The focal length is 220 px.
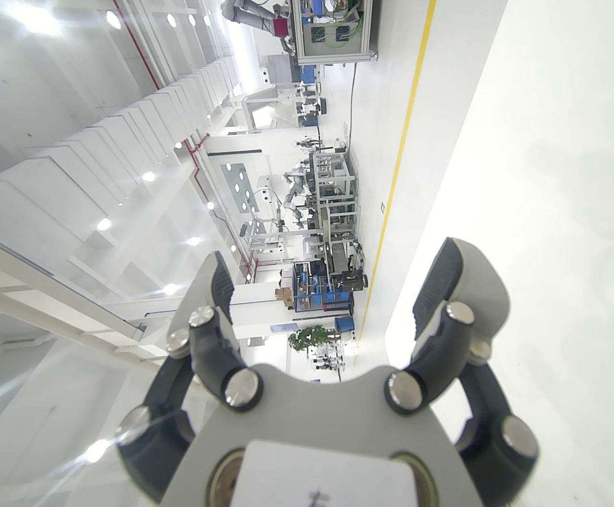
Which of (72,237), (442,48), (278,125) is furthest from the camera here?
(278,125)

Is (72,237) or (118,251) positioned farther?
(118,251)

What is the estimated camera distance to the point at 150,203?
14.902 feet

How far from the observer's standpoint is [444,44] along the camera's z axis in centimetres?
134.0

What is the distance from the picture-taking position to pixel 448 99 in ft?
4.46

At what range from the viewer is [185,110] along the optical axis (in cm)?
458.7

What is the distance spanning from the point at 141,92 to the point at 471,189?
6.38 meters

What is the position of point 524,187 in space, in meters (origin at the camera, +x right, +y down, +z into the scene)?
(0.206, -0.051, 0.222)

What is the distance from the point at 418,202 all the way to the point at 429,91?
82.5cm

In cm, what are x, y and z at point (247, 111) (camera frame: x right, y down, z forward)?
(-227.5, -366.8, 623.2)

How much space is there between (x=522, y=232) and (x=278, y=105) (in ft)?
24.41

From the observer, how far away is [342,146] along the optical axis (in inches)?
197.53

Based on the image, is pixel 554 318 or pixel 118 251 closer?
pixel 554 318

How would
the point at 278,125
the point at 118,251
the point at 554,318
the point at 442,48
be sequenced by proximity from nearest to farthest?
the point at 554,318 < the point at 442,48 < the point at 118,251 < the point at 278,125

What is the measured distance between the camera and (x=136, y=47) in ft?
13.76

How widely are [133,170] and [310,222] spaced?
3.29 metres

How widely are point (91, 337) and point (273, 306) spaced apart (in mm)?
3618

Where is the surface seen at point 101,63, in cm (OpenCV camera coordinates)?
(-383.9, -298.4, 364.4)

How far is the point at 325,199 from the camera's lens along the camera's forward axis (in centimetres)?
432.9

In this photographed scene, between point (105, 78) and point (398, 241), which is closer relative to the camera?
point (398, 241)

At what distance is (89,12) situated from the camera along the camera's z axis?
3390mm

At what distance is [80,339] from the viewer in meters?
4.05

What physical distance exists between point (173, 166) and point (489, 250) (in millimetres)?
6748
